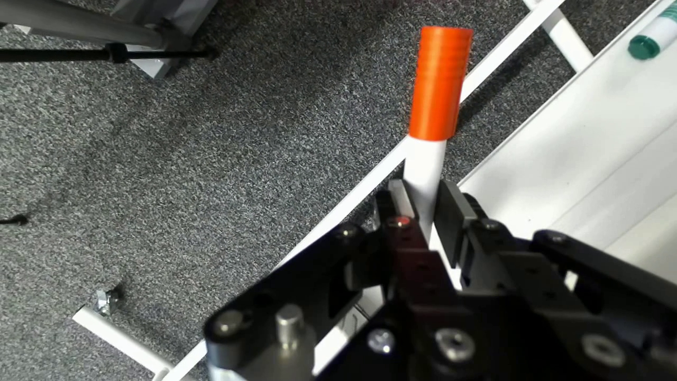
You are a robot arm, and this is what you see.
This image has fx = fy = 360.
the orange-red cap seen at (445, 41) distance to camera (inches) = 5.6
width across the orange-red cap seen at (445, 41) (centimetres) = 1.9
